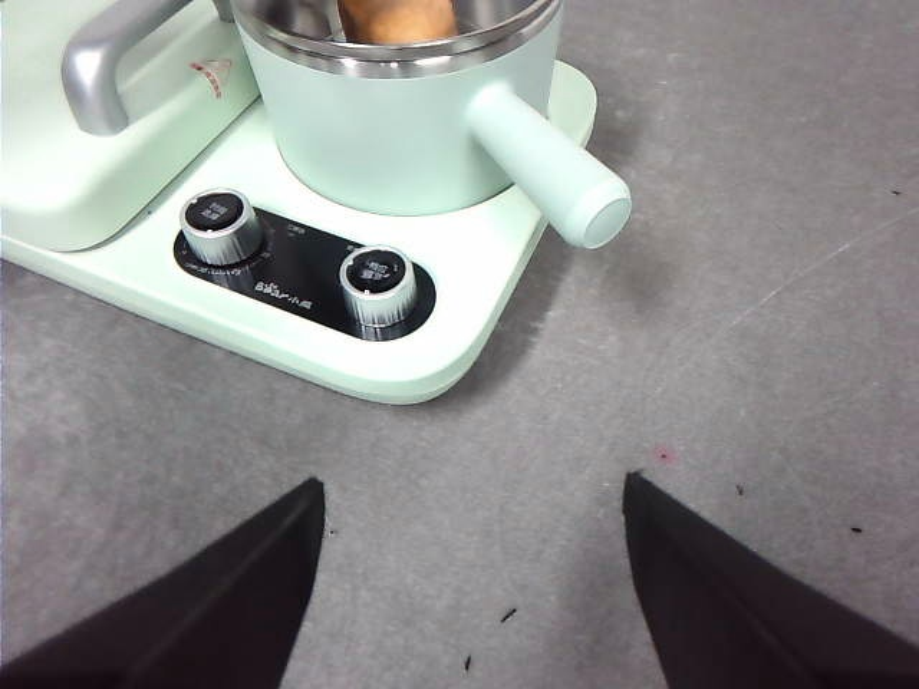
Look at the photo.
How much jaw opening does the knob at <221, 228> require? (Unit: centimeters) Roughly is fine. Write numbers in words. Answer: Three centimetres.
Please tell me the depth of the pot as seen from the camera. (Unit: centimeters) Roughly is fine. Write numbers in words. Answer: Twenty-nine centimetres.
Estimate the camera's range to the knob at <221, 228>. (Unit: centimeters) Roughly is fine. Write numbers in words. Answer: Thirty-one centimetres.
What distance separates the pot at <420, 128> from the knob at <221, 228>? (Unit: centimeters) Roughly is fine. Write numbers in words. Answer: Ten centimetres.
